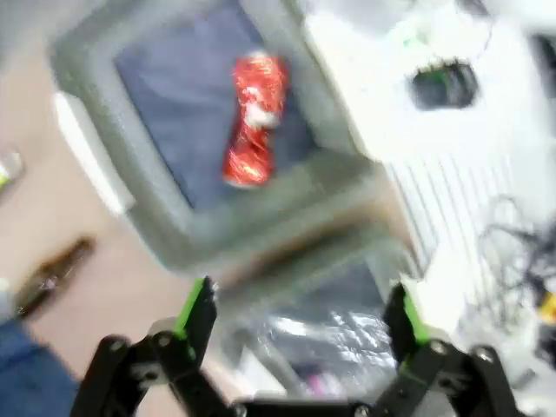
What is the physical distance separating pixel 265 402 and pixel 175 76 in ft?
1.08

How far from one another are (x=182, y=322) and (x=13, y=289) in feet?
1.61

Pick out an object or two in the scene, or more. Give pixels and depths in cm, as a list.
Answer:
- red can (252, 116): 28.7 cm
- basket (130, 173): 30.0 cm

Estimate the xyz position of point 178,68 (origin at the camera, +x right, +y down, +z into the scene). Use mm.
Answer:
(-109, -160, 311)

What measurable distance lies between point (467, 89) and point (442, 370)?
44.8 cm

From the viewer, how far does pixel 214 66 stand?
0.31 metres

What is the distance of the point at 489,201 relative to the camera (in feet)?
1.76

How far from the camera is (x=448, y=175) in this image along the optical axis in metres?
0.52

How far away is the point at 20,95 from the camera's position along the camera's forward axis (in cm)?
30.4

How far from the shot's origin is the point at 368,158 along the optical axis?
0.26 m

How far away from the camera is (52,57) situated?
215 mm

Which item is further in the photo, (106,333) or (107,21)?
(106,333)

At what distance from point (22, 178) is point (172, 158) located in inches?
9.36

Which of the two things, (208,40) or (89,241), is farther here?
(89,241)

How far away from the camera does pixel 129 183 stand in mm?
283

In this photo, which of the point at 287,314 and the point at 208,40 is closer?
the point at 208,40

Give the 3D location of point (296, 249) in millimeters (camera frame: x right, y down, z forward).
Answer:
(22, 43, 369)

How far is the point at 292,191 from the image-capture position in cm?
33.0
